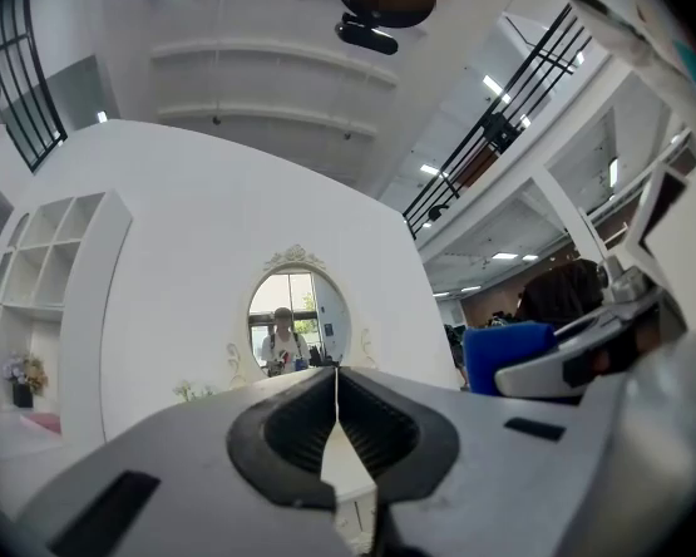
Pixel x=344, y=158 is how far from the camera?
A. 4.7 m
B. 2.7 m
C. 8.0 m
A.
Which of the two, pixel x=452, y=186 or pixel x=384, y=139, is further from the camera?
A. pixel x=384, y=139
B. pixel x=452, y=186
A.
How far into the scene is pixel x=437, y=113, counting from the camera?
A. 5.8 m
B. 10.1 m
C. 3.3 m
C.
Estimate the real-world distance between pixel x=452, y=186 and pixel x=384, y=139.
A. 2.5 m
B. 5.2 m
A.
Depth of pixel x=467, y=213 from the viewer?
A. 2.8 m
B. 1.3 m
A.
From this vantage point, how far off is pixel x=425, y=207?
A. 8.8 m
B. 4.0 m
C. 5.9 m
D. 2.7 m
B.
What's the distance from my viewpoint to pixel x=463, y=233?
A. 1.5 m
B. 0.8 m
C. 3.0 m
C.
